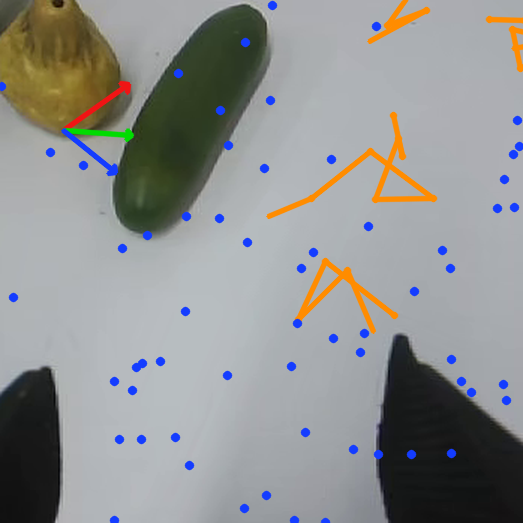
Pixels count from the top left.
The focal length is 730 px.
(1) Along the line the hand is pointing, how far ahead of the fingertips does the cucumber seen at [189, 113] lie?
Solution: 12.1 inches from the fingertips.
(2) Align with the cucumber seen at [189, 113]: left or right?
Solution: Confirmed: left.
